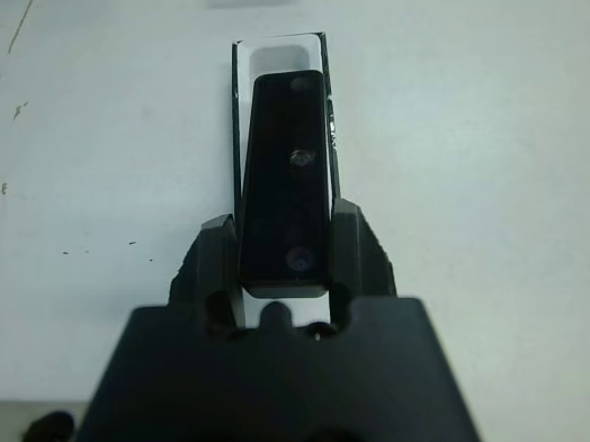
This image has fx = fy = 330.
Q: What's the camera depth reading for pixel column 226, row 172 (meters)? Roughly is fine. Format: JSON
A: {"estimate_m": 0.18}
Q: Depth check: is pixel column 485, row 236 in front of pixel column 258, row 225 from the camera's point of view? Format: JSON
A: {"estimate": false}
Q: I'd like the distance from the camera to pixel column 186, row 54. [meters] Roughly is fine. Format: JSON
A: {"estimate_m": 0.20}
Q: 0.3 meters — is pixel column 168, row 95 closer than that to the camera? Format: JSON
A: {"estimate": true}
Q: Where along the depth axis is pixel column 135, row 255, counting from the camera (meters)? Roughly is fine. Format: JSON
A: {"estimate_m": 0.17}
